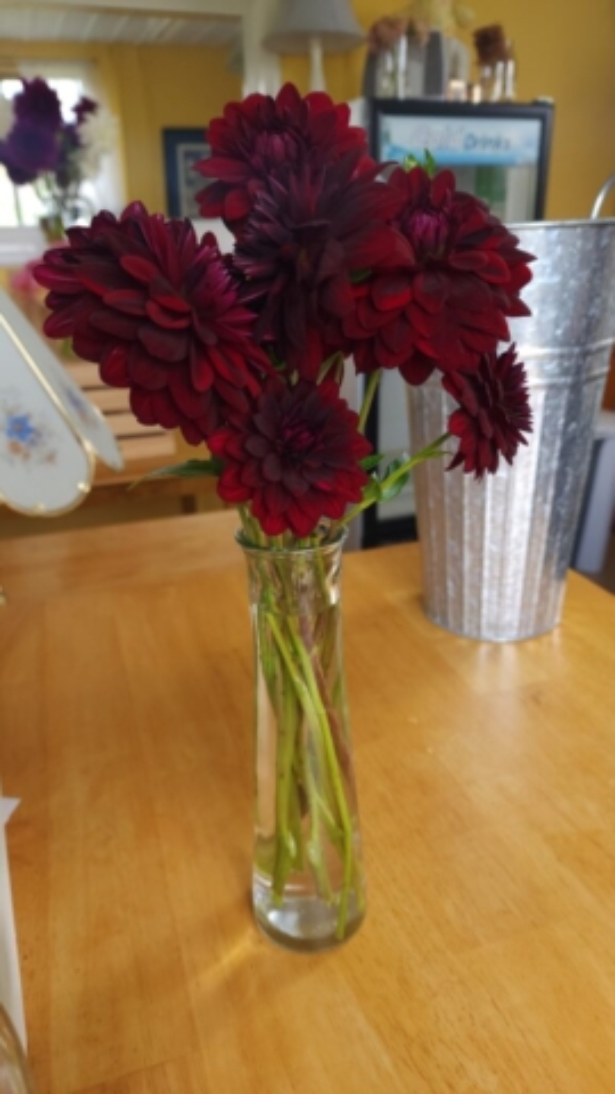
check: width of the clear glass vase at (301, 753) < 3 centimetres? nope
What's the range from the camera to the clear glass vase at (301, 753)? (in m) 0.67
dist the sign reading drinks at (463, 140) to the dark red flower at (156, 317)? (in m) 2.29
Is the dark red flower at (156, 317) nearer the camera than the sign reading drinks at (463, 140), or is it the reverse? dark red flower
